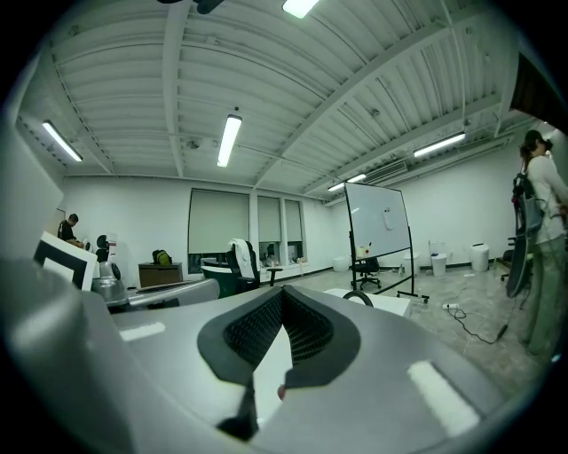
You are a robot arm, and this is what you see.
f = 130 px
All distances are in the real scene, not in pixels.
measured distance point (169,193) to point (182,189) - 0.35 m.
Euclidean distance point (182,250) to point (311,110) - 3.75 m.
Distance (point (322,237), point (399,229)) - 3.22 m.
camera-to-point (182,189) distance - 2.86 m.
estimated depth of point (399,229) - 1.53 m.
